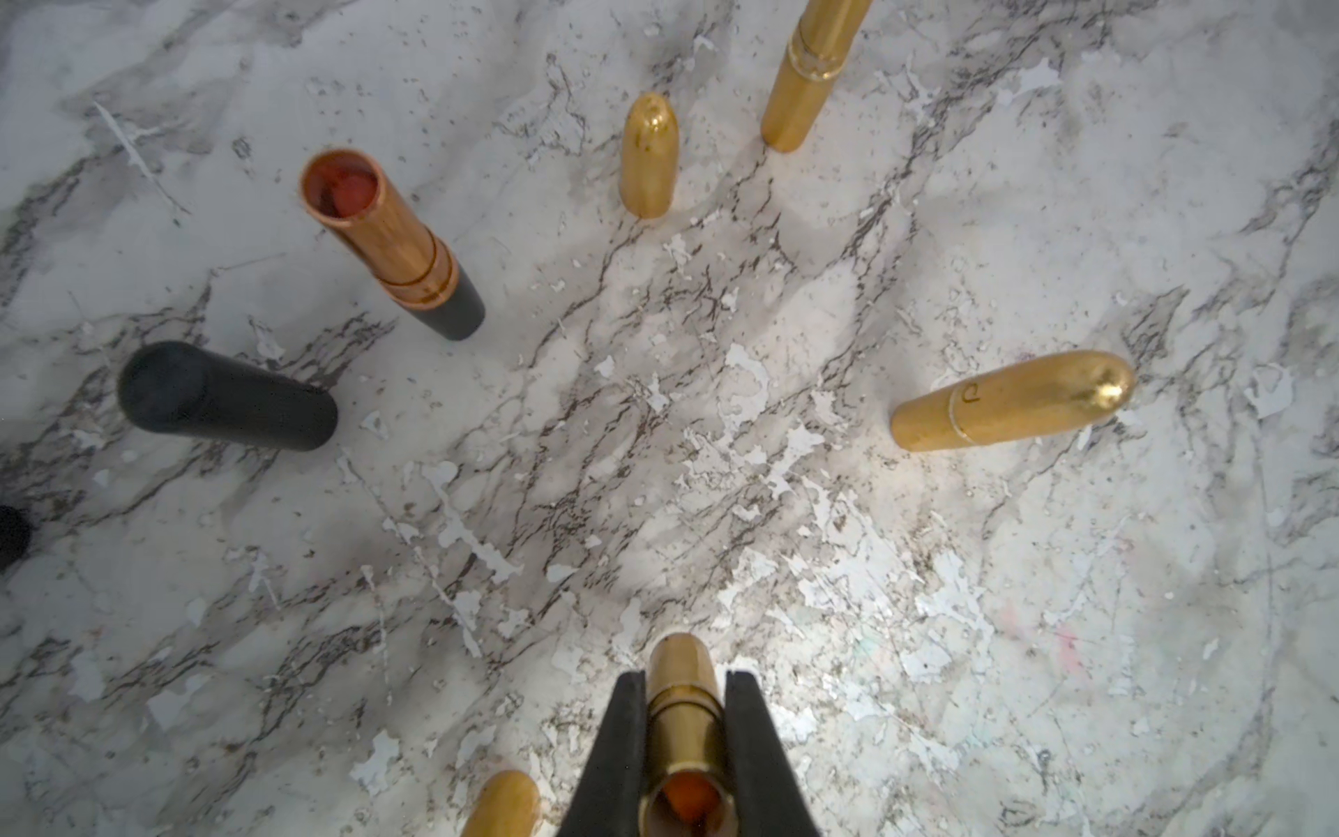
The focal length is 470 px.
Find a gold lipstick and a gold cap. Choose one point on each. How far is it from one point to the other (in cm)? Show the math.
Gold lipstick: at (797, 82), depth ≈ 14.9 cm
Gold cap: at (648, 176), depth ≈ 14.8 cm
Offset across the image ≈ 5.5 cm
Depth offset = 14.9 − 14.8 = 0.1 cm
Total distance = √(offset across the image² + depth offset²) = √(5.5² + 0.1²) = 5.5 cm
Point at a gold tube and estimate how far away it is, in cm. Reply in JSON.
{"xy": [1053, 393], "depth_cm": 11.1}
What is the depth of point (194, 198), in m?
0.152
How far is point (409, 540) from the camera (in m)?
0.147
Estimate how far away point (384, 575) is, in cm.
14.5
